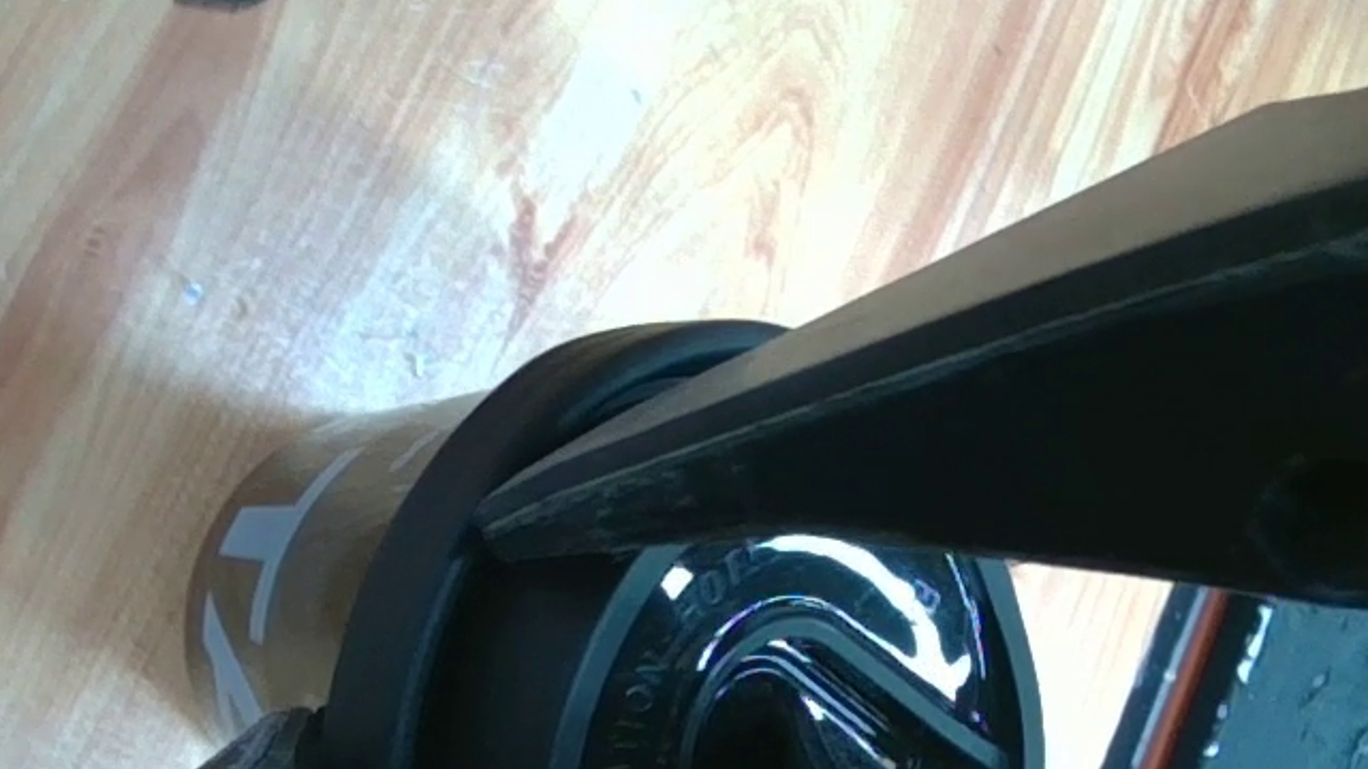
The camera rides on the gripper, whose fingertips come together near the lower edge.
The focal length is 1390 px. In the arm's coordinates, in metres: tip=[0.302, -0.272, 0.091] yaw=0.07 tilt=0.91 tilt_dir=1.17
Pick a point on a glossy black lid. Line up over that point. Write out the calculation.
Glossy black lid: pixel (610, 767)
Going straight down, the gripper lands at: (544, 764)
Offset right in the image ≈ -0.007 m, after correcting for the viewing angle (in raw pixels, the point is right of the landing spot)
Offset up in the image ≈ 0.005 m
Image right, in the arm's axes = (cos(yaw), sin(yaw)) = (cos(0.07), sin(0.07)) = (0.998, 0.070)
Image up, in the arm's axes = (-sin(yaw), cos(yaw)) = (-0.070, 0.998)
Move = offset right * image right + offset up * image up = -0.007 * (0.998, 0.070) + 0.005 * (-0.070, 0.998) = (-0.007, 0.005) m
Target = tip + move = (0.302, -0.272) + (-0.007, 0.005) = (0.295, -0.267) m
Length of the move = sqrt((-0.007)^2 + 0.005^2) = 0.009 m
Lined up before moving (within 0.02 m)? 0.009 < 0.02, so yes
